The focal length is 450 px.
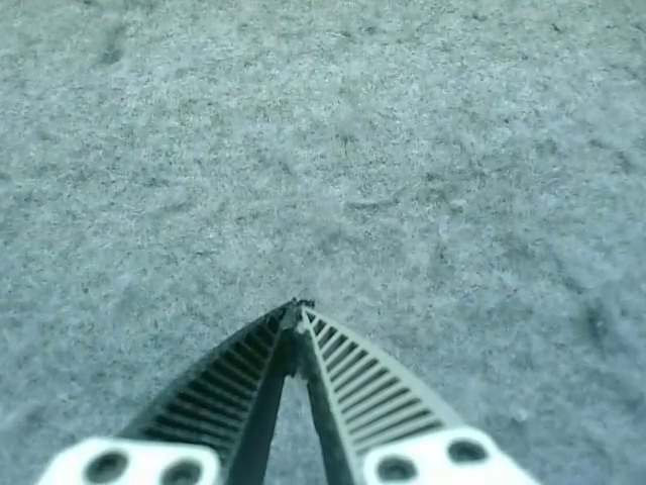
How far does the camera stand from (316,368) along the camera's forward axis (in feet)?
0.346

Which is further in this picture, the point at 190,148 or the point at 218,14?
the point at 218,14

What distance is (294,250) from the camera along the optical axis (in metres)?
0.187

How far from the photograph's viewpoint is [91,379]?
0.535ft

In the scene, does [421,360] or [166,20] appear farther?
[166,20]

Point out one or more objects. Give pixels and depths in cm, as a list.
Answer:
- grey mat (323, 152): 20.8 cm

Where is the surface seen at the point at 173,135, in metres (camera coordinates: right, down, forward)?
(-0.069, -0.049, 0.209)

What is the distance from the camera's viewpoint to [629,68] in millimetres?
235

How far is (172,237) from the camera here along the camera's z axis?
18.7cm

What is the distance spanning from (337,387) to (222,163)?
0.443ft

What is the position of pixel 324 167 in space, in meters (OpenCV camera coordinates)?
(0.000, -0.034, 0.204)

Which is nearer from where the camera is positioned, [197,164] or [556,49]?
[197,164]

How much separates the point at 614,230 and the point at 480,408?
9.9 centimetres

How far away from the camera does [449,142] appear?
212mm

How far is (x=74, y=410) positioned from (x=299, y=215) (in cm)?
10.9

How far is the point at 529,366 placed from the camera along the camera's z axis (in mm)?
171

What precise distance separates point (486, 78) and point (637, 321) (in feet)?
0.429

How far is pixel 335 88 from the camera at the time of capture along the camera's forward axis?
22.4 cm
